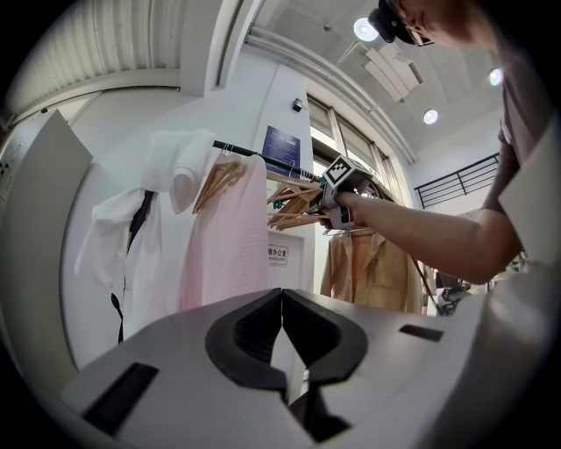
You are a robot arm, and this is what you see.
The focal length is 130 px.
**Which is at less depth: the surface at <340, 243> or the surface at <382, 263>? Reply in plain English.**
The surface at <382, 263> is nearer the lens.

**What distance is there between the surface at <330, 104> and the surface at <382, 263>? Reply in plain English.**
Straight line: 142.3 in.

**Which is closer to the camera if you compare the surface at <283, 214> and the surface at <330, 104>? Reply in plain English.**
I'd say the surface at <283, 214>.

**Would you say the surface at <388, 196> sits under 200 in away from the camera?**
yes

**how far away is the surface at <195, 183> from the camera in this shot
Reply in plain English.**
The surface at <195, 183> sits about 11.4 in away.

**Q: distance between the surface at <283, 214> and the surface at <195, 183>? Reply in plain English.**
roughly 15.2 in

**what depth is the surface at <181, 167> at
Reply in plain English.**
10.1 in or so.

